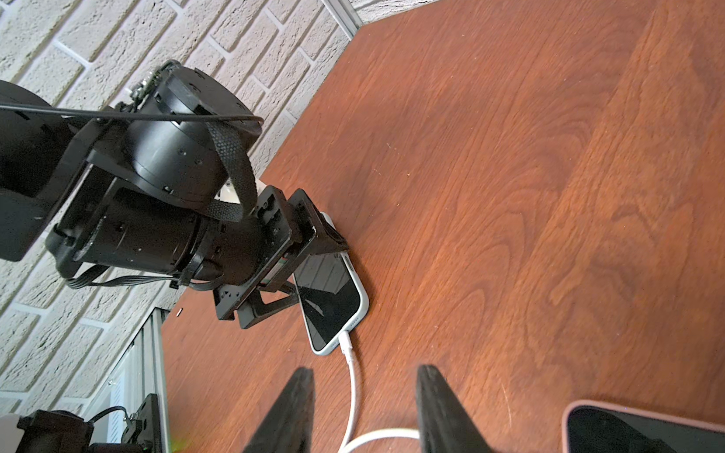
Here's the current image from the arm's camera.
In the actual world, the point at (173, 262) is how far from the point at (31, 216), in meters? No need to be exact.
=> approx. 0.07 meters
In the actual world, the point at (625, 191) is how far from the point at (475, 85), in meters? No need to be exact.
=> approx. 0.19 meters
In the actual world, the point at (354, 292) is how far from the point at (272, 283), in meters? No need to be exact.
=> approx. 0.08 meters
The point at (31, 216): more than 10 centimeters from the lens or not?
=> yes
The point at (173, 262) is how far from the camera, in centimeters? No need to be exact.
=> approx. 20 centimeters
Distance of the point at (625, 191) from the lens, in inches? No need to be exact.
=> approx. 7 inches
